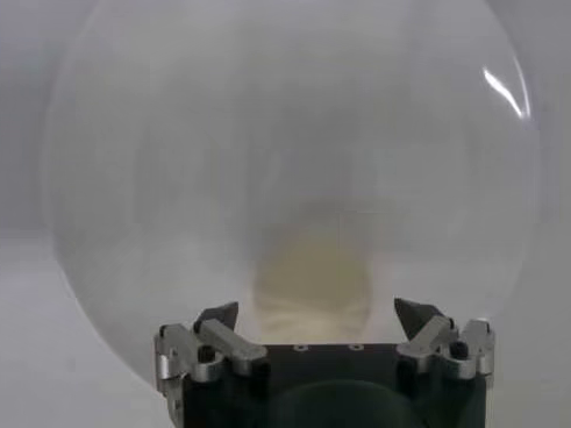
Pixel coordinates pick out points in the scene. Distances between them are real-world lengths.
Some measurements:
How far from the point at (x=302, y=73) is the point at (x=85, y=149)? Tell me briefly. Answer: They're about 5.4 inches apart.
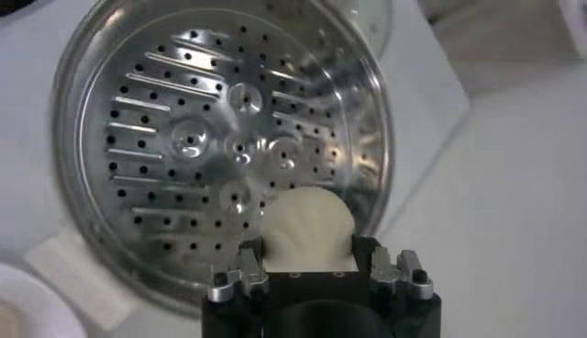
How far from the point at (x=548, y=151) is the point at (x=405, y=35)? Tell me briefly. Answer: They're about 13.7 inches apart.
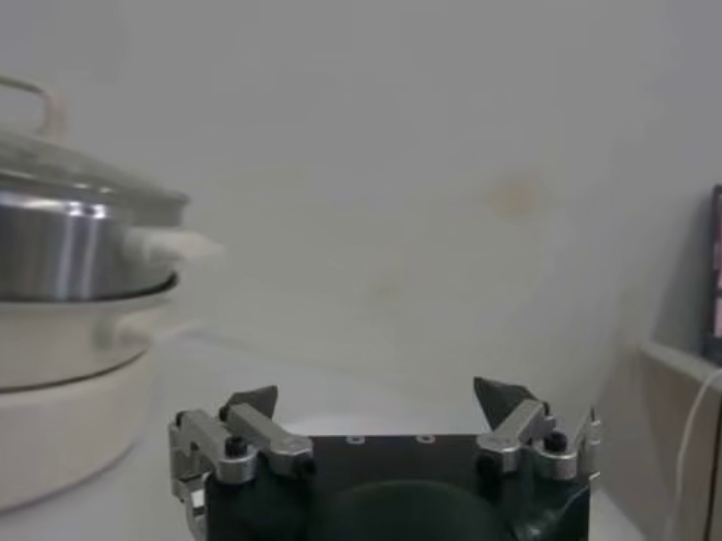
How far from the point at (x=665, y=302) is the point at (x=284, y=47)? Tell me briefly. Answer: They're about 28.0 inches apart.
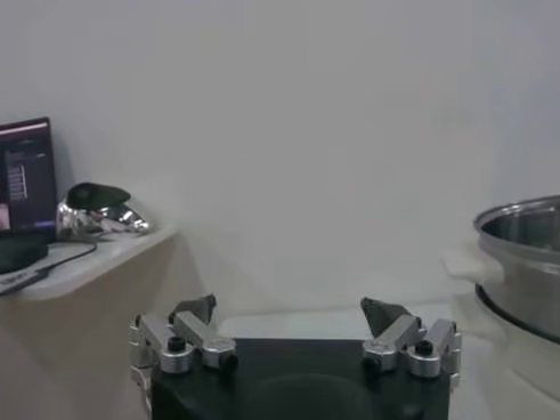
How far from the point at (x=402, y=108) is the point at (x=161, y=170)? Tell me briefly. Answer: They're about 19.1 inches apart.
